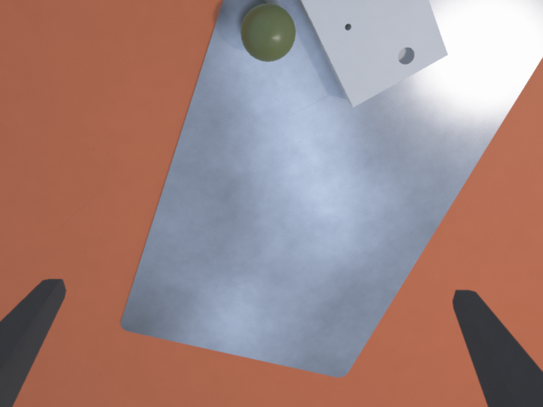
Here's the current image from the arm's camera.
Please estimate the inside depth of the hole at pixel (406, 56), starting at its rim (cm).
0.8
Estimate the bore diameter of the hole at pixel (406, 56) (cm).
1.3
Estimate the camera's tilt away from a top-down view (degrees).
28
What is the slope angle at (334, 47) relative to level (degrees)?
0
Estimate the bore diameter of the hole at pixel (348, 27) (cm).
0.5
